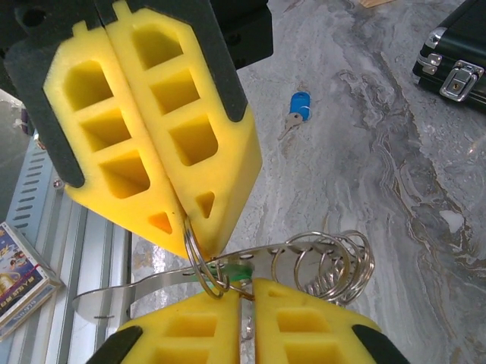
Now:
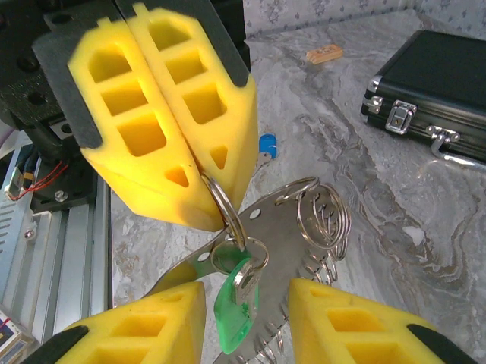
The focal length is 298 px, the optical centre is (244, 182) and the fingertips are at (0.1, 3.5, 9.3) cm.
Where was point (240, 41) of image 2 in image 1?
[261, 5]
